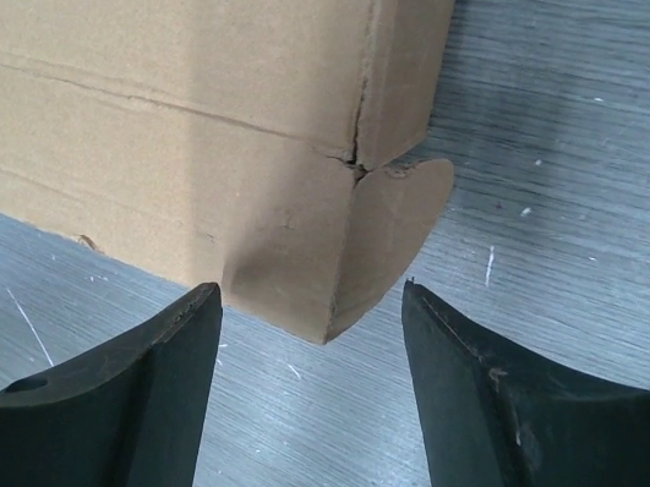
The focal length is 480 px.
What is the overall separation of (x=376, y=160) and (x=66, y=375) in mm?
86

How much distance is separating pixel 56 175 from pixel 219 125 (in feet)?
0.255

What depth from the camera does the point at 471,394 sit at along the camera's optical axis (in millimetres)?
83

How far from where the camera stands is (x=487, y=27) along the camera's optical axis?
15.3 centimetres

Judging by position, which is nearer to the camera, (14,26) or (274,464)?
(14,26)

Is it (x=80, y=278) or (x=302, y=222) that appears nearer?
(x=302, y=222)

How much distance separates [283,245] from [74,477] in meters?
0.085

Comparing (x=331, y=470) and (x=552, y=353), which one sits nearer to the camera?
(x=552, y=353)

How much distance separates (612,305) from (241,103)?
0.462ft

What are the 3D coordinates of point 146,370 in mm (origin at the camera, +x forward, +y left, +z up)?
(85, 32, -23)

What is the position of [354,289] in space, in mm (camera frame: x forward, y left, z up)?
(144, -9, -14)

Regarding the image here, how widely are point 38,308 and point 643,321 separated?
0.355m

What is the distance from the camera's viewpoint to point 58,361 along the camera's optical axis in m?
0.347

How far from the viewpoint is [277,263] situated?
143mm

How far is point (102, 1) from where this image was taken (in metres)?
0.141

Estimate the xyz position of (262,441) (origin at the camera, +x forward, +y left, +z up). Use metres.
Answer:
(0.276, 0.036, -0.113)

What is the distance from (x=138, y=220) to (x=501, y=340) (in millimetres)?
121

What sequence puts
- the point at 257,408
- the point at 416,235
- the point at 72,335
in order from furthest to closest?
the point at 72,335 > the point at 257,408 > the point at 416,235

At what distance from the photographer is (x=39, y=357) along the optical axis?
1.171 ft

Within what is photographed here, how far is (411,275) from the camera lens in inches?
7.76

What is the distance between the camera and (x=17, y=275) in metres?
0.332

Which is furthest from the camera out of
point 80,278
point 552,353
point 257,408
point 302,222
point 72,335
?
point 72,335

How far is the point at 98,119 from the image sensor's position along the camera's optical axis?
0.512ft
